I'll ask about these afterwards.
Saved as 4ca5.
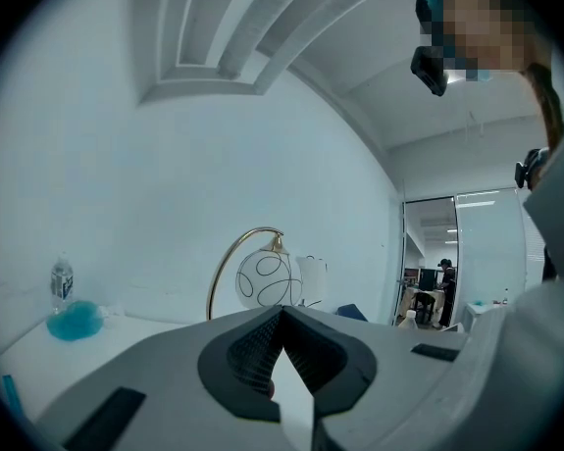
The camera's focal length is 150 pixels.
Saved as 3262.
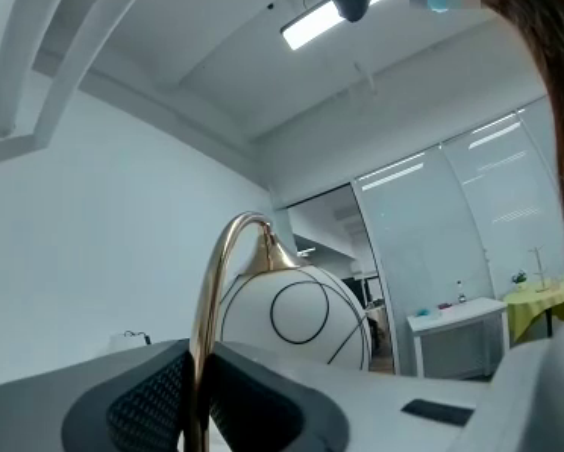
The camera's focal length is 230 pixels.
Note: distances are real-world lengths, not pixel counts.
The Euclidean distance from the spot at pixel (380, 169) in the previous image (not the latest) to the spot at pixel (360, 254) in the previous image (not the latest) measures 51.3 inches.
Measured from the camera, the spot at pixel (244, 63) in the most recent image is 83.5 inches away.
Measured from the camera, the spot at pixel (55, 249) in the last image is 25.2 inches away.
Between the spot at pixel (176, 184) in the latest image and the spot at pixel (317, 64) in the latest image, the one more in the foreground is the spot at pixel (176, 184) in the latest image.
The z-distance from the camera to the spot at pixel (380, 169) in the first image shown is 67.8 inches.
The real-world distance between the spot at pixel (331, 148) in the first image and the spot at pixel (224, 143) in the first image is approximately 33.1 inches.
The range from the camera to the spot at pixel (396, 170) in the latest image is 104.1 inches.
